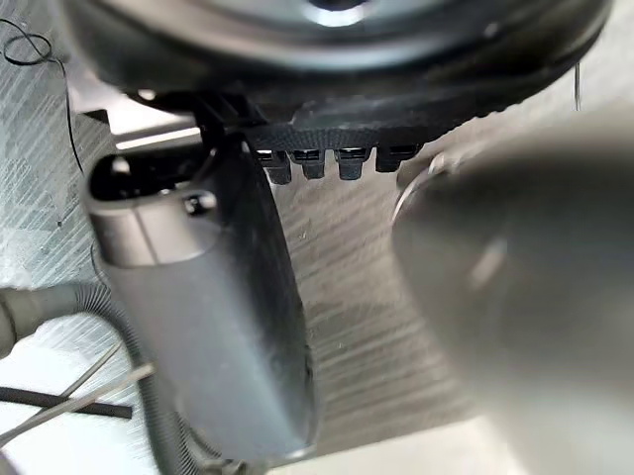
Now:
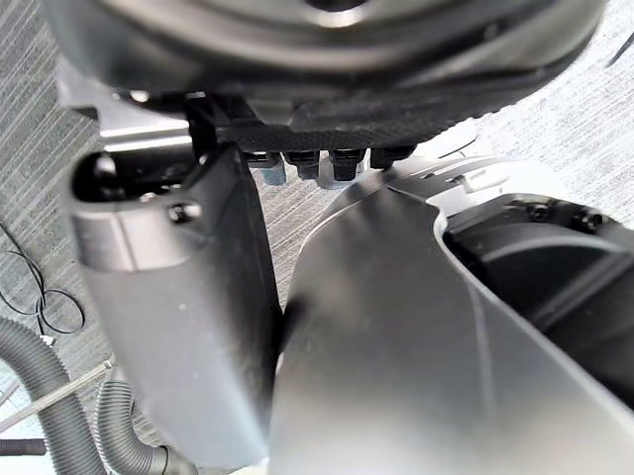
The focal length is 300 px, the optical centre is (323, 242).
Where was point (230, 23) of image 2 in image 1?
moved
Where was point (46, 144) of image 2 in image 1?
hidden
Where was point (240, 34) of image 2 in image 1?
moved
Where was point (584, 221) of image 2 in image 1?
out of view
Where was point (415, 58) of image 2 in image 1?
on the gripper
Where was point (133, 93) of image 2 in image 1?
moved
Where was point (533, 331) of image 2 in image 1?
out of view
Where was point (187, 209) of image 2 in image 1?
moved
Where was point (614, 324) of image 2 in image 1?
out of view
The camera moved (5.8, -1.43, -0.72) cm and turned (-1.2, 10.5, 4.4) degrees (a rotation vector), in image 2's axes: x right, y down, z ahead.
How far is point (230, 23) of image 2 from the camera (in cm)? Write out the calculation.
Match in image 1: it moved, so can't triangulate
Estimated depth ≈ 4.0 cm
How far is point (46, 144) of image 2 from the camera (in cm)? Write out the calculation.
Match in image 1: hidden, so can't triangulate
Estimated depth ≈ 73.0 cm
